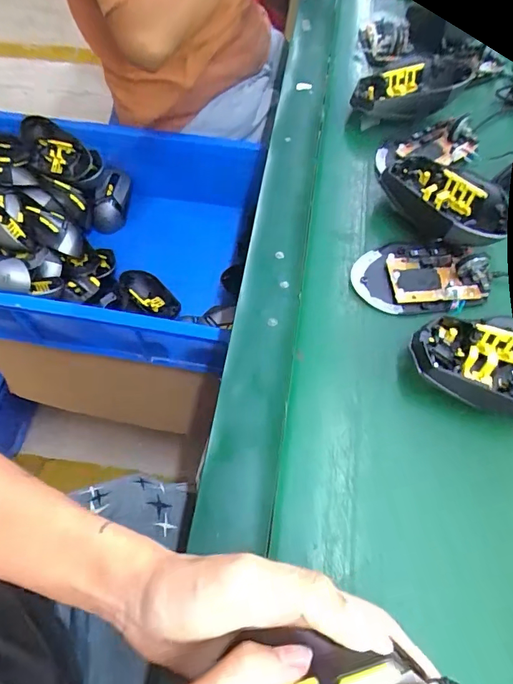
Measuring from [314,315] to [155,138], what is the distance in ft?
1.860

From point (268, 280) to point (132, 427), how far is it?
1.949 ft

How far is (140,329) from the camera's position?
1.928ft

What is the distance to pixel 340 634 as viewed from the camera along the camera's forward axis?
174 mm

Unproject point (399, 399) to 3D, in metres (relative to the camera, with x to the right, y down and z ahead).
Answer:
(0.103, 0.041, 0.311)

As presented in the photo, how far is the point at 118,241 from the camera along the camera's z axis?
959 millimetres

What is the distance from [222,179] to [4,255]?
1.311 feet

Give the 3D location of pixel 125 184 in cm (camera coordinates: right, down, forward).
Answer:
(-24.0, -28.8, 78.5)

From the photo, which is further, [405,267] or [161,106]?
[161,106]

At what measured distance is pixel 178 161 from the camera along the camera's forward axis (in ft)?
2.594

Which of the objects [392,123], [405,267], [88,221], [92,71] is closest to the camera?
[405,267]

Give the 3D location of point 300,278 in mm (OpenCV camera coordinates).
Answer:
(37, -54, 363)

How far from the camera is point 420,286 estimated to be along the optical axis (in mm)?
350

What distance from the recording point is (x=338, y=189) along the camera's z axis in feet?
1.347

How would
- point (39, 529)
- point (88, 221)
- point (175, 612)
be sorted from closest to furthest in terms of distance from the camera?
point (175, 612)
point (39, 529)
point (88, 221)

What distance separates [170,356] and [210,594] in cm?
51.2

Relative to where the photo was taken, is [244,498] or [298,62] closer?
[244,498]

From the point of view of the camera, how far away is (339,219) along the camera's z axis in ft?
1.300

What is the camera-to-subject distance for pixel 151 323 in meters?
0.568

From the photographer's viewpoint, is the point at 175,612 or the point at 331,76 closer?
the point at 175,612

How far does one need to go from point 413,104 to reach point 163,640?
1.606 ft

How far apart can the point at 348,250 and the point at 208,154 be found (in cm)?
49.2
